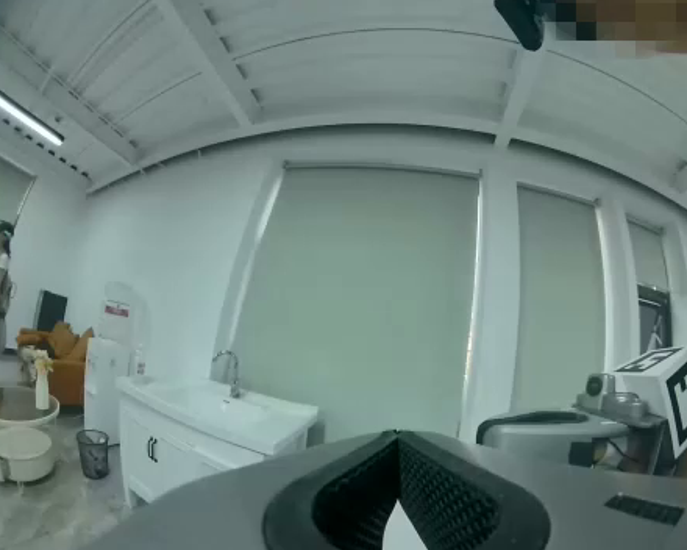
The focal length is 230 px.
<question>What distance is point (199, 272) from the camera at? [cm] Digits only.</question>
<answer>177</answer>
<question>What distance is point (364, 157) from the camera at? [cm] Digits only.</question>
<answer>190</answer>
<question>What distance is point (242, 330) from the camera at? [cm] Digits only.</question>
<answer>169</answer>
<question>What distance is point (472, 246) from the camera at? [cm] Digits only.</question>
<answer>150</answer>
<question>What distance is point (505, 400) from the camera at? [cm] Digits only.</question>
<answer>96</answer>
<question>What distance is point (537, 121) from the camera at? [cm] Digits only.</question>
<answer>129</answer>
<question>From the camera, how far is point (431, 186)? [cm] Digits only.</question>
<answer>175</answer>
